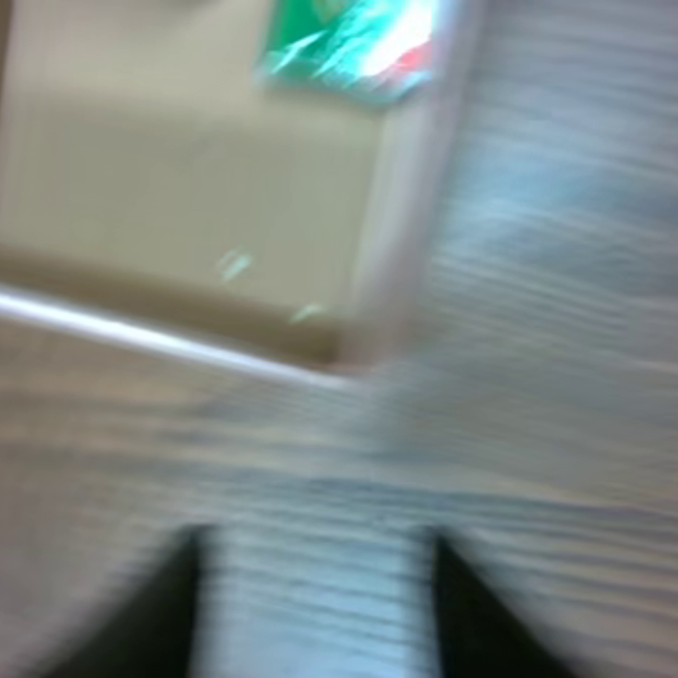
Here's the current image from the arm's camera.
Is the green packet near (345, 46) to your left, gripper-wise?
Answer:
No.
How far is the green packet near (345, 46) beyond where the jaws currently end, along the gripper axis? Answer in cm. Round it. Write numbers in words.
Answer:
Fourteen centimetres.
